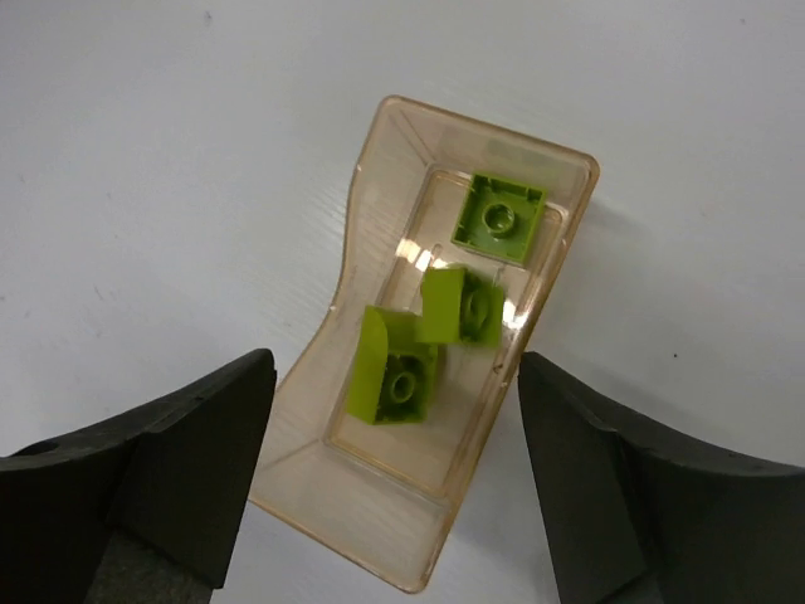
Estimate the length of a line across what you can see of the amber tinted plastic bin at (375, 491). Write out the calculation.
Actual size: about 15.9 cm
Edges: (321, 541), (495, 126)
Apparent size = sqrt((495 - 321)^2 + (541 - 126)^2) = 450 px
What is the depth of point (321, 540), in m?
0.177
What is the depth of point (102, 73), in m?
0.290
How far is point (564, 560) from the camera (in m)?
0.105
